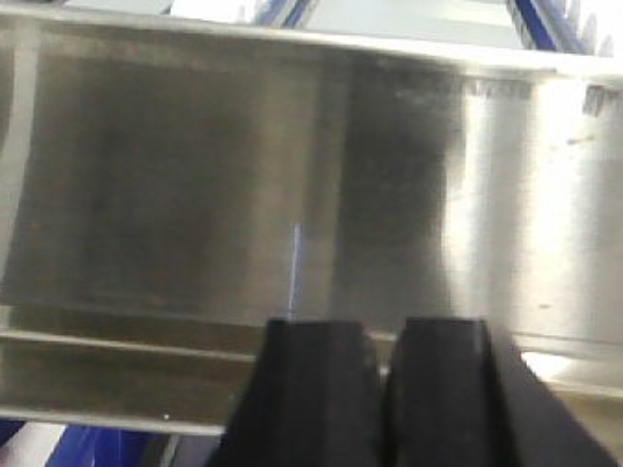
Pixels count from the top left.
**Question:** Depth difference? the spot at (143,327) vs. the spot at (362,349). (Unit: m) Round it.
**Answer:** 0.10 m.

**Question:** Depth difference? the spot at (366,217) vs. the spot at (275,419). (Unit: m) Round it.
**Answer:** 0.10 m.

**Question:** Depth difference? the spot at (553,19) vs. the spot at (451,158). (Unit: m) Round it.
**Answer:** 0.19 m.

